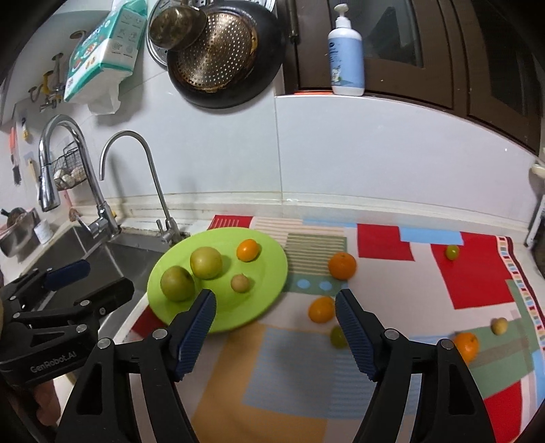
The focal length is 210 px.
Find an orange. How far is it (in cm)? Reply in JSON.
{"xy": [341, 265], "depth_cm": 27.7}
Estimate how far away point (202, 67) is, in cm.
24.9
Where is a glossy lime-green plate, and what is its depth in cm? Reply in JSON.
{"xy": [267, 271], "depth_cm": 29.7}
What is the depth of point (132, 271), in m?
0.365
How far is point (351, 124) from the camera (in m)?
0.300
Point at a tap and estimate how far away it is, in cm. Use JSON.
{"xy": [105, 219], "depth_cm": 44.7}
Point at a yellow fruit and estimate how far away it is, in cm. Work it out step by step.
Position in the image: (205, 260)
Endpoints: (206, 246), (206, 279)
Span in pixels = 279 - 246 = 33 px
Actual span: about 4.7 cm
Depth = focal length * actual span / span in pixels = 210 * 4.7 / 33 = 29.9 cm
